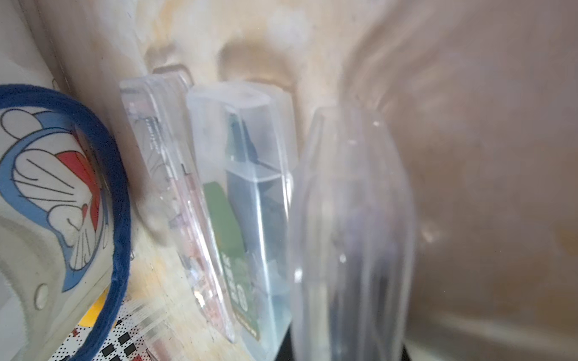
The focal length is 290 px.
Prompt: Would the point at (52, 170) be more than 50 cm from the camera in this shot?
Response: No.

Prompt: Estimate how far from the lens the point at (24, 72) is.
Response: 24.9 cm.

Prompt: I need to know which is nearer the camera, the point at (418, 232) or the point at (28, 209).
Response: The point at (418, 232).

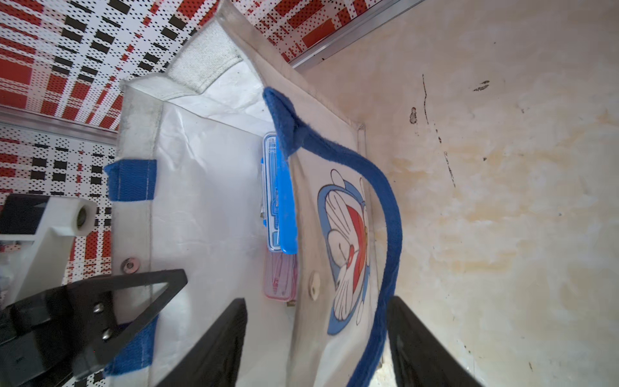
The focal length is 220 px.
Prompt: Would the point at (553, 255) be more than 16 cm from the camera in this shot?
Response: Yes.

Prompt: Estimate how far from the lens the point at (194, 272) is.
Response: 23.5 cm.

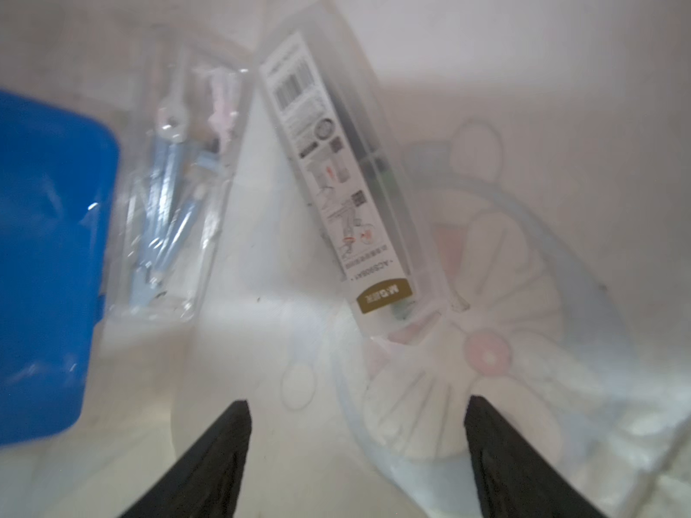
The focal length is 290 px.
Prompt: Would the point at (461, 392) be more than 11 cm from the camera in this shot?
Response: Yes.

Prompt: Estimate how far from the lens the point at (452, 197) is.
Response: 12.9 cm.

